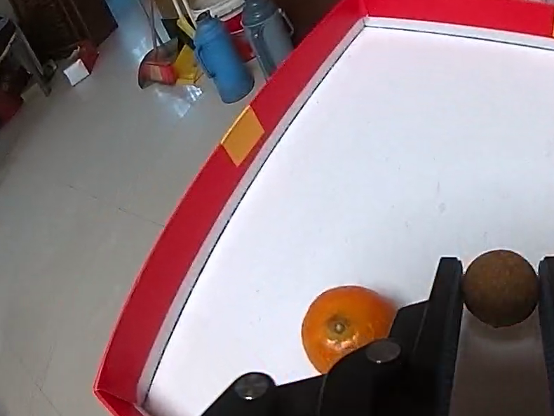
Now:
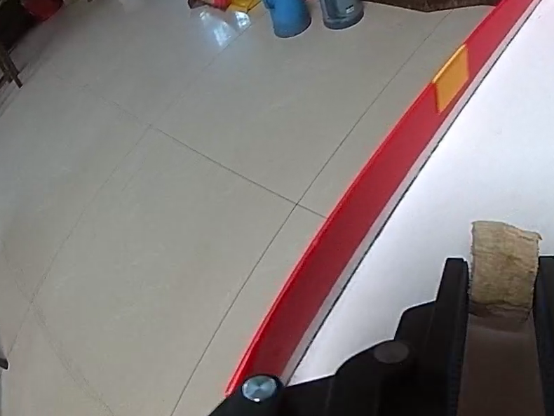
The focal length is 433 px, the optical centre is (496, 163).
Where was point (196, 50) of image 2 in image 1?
[153, 128]
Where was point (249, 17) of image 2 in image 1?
[199, 88]
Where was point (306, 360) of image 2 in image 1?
[159, 371]
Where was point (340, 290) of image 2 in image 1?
[176, 316]
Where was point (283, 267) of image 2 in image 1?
hidden
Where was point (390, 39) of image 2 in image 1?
hidden
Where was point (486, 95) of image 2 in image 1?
[288, 141]
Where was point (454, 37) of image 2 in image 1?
hidden
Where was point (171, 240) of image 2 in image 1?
hidden
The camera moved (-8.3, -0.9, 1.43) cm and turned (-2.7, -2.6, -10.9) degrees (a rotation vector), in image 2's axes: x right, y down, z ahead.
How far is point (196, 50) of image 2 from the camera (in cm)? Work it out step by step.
Match in image 1: (153, 128)
Lens distortion: too large to triangulate
Depth by eye ≈ 135.9 cm
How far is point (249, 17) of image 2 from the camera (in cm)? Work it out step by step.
Match in image 1: (199, 88)
Lens distortion: too large to triangulate
Depth by eye ≈ 148.0 cm
